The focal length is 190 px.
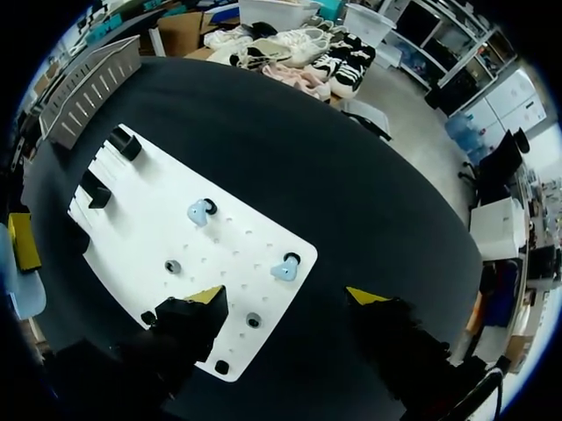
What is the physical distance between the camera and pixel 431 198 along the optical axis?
205 millimetres

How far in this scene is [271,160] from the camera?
174 mm

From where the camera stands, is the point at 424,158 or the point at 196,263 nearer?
the point at 196,263

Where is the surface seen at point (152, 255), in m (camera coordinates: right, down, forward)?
(-0.119, 0.032, 0.133)

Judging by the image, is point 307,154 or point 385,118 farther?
point 385,118

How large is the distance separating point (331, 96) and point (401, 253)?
569mm

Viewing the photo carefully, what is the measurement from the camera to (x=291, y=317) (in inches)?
5.87

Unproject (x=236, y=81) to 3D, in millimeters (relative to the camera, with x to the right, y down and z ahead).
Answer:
(-65, -188, 192)

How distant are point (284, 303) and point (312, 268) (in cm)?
4.0

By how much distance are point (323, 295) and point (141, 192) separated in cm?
20.1

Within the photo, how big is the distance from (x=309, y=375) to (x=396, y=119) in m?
1.888

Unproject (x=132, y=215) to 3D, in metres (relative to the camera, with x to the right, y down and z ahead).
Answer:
(-0.149, -0.005, 0.135)

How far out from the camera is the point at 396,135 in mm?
1249

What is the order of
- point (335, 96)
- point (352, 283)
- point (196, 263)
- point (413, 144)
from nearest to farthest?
point (196, 263) < point (352, 283) < point (335, 96) < point (413, 144)

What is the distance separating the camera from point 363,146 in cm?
19.7

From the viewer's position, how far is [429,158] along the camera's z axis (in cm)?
128.8

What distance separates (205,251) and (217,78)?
0.230m

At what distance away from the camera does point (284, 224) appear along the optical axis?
164 mm

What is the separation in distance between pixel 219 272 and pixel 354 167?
172 mm

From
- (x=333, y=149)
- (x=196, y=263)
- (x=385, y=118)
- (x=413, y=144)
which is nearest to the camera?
(x=196, y=263)

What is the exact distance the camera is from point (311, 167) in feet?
0.589

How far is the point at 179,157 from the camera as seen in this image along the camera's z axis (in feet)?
0.527

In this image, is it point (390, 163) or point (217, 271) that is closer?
point (217, 271)
